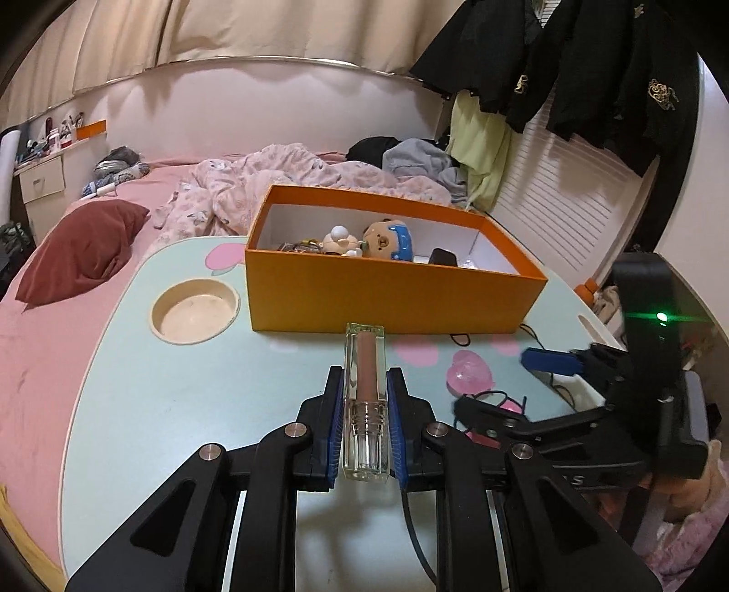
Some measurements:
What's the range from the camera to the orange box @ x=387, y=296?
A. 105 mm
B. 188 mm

B. 188 mm

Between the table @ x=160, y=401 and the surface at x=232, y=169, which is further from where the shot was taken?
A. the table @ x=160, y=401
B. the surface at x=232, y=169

B. the surface at x=232, y=169

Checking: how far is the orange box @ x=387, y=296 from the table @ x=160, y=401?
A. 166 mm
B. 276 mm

A. 166 mm

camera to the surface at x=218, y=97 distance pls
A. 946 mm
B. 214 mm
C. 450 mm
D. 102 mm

A. 946 mm

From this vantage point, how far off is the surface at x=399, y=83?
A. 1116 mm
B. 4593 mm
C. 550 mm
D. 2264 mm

A. 1116 mm

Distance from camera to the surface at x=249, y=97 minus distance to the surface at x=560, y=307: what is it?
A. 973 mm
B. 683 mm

B. 683 mm

